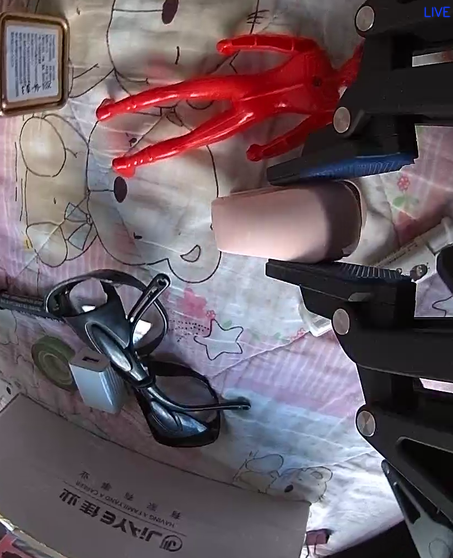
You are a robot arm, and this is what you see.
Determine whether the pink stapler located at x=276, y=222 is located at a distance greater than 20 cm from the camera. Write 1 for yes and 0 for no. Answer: 0
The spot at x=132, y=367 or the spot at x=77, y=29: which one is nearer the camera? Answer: the spot at x=77, y=29
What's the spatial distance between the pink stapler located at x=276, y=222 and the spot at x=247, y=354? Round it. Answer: 10 cm
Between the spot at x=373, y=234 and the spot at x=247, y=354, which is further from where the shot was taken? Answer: the spot at x=247, y=354
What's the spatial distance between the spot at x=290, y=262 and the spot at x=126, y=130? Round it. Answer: 9 cm
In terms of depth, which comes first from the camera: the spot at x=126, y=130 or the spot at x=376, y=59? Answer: the spot at x=376, y=59
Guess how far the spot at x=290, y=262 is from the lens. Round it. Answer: 11 cm
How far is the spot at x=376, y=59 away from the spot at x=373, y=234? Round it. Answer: 8 cm
